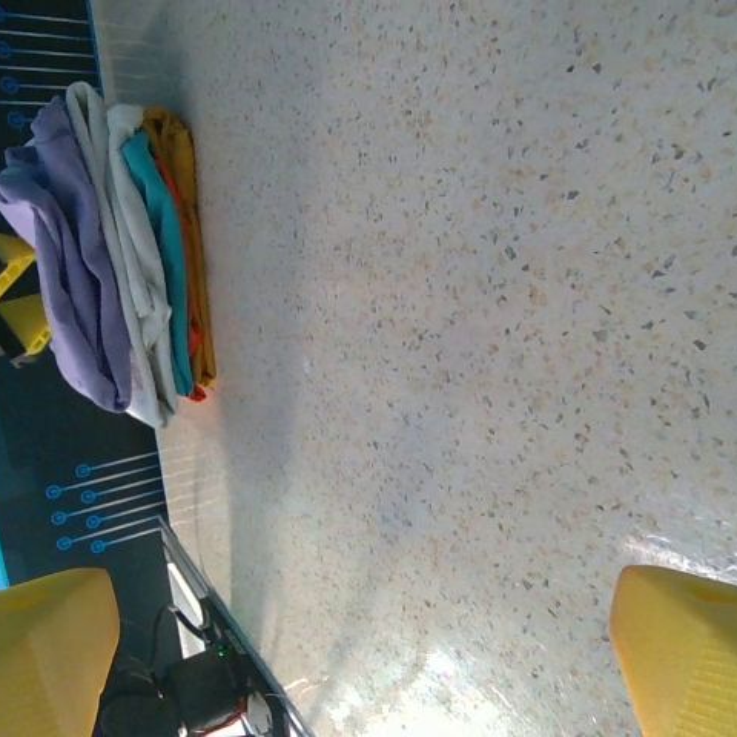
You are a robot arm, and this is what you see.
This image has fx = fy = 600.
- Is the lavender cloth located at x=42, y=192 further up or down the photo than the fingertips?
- The lavender cloth located at x=42, y=192 is further up in the photo.
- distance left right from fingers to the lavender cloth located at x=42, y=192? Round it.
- Close to 20 centimeters to the left.
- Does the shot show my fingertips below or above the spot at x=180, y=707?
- The fingertips appear above the spot at x=180, y=707 in the shot.
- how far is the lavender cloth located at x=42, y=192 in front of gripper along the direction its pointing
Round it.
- Approx. 33 centimeters.
